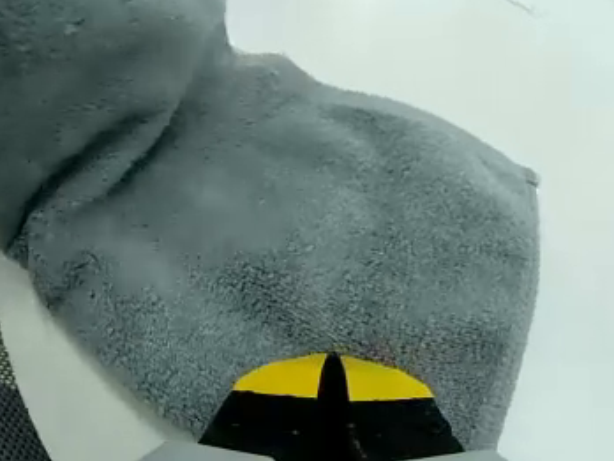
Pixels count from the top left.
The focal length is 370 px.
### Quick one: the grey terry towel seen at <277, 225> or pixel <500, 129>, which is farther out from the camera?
pixel <500, 129>

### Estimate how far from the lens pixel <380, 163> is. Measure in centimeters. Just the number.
14.8

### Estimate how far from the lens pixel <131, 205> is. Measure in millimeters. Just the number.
141

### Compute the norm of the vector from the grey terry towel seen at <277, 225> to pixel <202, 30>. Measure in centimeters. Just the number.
9.5

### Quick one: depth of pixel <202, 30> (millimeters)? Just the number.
146

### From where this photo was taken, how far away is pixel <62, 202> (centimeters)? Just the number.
13.5

